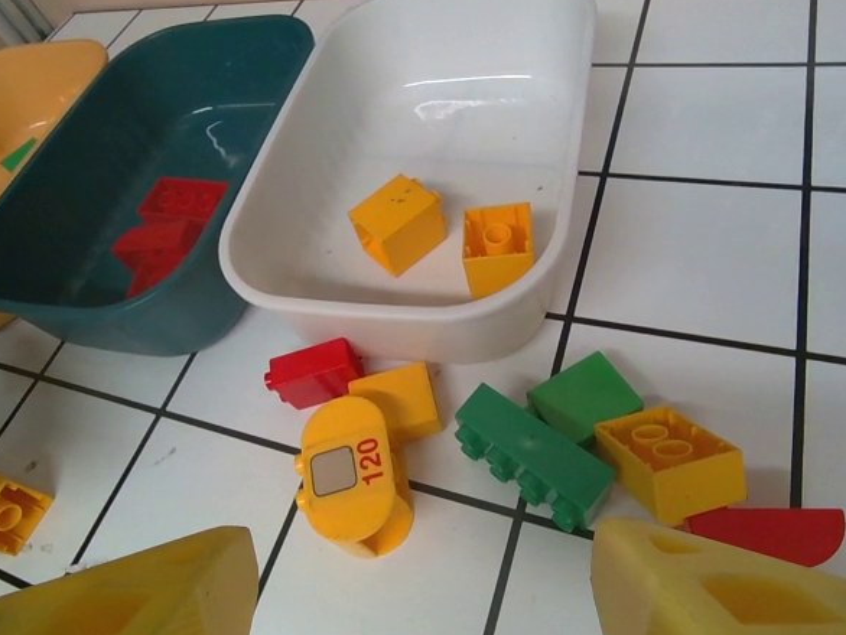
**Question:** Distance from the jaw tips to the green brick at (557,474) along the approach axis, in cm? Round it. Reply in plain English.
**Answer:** The approach-axis offset between the TCP and the green brick at (557,474) is 10 cm.

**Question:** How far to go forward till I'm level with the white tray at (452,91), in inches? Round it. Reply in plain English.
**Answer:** Along the tool axis, the white tray at (452,91) sits beyond the tool tip by 14 in.

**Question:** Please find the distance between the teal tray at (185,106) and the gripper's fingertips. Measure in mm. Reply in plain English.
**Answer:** The teal tray at (185,106) sits 442 mm from the gripper's fingertips.

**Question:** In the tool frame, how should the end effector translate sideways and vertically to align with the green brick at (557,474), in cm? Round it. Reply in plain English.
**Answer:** The sideways and vertical offset from the gripper's axis to the green brick at (557,474) is 5 cm right and 7 cm down.

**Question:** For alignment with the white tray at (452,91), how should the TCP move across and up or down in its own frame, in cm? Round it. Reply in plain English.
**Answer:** Aligning the claw with the white tray at (452,91) in the gripper's frame takes 3 cm right and 5 cm up.

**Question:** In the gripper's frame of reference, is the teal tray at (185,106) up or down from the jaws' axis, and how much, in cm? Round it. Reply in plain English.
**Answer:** The up/down offset of the teal tray at (185,106) from the tool axis, in the gripper frame, is 4 cm up.

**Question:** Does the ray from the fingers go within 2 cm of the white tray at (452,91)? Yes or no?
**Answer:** no

